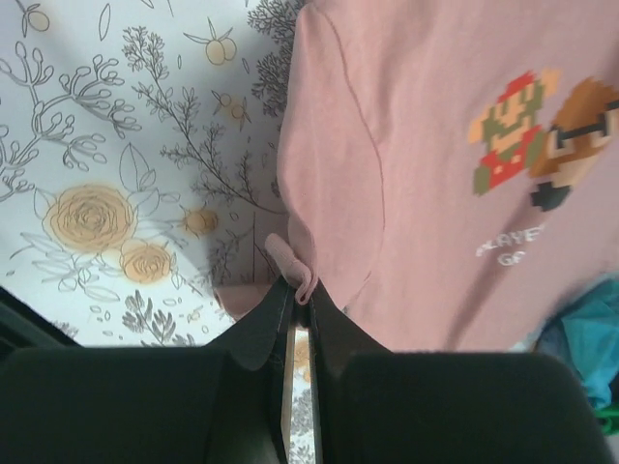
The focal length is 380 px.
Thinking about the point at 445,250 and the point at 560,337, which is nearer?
the point at 445,250

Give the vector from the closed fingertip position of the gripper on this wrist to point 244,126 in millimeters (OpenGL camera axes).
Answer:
(-30, 77, -55)

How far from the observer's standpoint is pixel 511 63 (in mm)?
269

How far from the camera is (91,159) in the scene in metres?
0.178

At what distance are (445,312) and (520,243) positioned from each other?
4.45 inches

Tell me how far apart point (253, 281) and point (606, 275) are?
656 millimetres

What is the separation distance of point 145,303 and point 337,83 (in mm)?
171

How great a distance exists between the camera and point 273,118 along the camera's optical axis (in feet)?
0.688

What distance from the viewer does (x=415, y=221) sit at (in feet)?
1.002

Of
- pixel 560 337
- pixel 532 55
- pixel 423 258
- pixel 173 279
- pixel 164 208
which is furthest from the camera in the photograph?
pixel 560 337

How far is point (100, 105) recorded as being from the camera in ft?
0.551

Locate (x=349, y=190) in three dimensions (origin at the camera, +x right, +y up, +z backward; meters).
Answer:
(0.030, 0.028, -0.236)

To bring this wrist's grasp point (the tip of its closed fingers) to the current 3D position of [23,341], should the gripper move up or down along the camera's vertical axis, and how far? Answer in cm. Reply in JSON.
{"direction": "down", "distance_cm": 4.1}

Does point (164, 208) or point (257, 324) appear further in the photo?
point (164, 208)

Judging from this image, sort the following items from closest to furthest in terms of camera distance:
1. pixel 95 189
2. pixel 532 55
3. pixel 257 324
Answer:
pixel 257 324, pixel 95 189, pixel 532 55

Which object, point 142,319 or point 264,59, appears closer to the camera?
point 264,59

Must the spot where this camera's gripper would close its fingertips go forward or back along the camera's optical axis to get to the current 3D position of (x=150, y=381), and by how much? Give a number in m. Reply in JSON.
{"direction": "back", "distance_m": 0.117}

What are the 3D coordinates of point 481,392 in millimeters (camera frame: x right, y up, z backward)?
(15, -13, -31)

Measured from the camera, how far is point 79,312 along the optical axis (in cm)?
21.6

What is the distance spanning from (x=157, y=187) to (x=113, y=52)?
0.216 feet

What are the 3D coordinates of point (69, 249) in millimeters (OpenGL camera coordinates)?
(-120, -7, -194)

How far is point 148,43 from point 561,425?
189 millimetres

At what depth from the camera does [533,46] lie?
271mm

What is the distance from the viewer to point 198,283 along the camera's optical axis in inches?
9.66

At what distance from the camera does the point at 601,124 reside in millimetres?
343

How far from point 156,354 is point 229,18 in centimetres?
18.0

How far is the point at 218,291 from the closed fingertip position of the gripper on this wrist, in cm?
12.1
